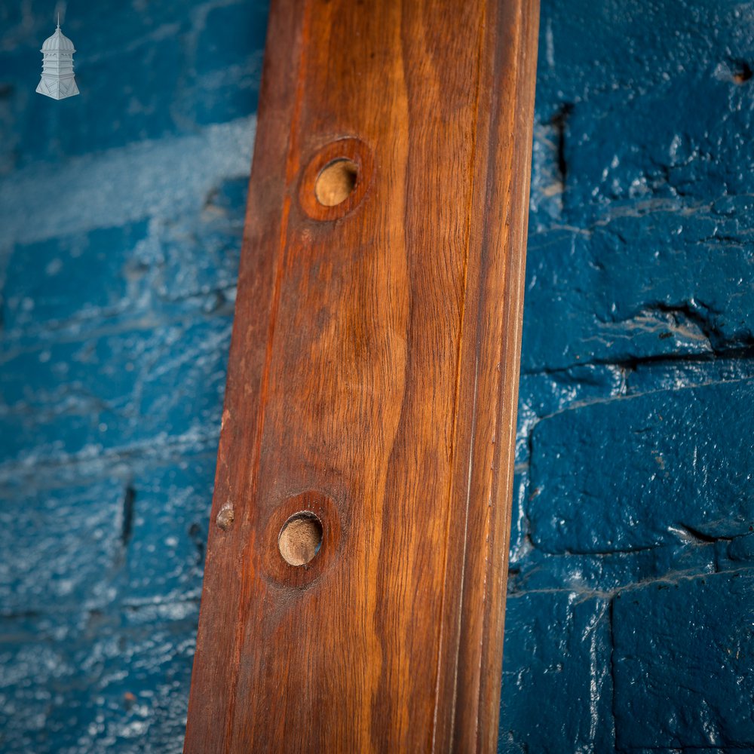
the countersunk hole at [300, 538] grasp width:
2.1cm
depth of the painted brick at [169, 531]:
61.8cm
